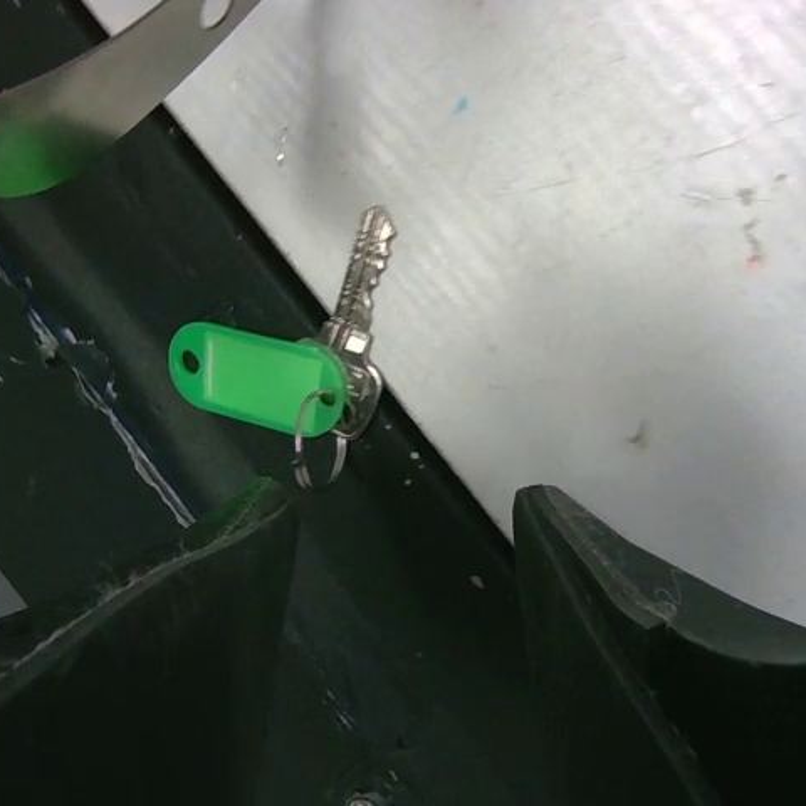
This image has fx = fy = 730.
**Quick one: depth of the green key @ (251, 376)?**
17.5 cm

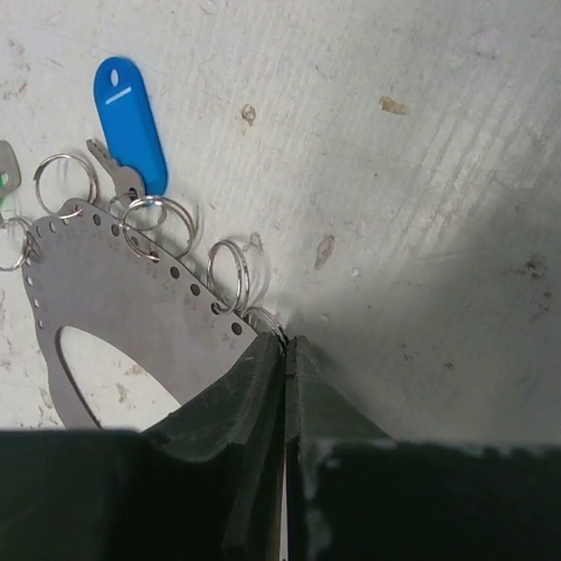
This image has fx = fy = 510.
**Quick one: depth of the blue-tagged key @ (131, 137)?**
16.6 cm

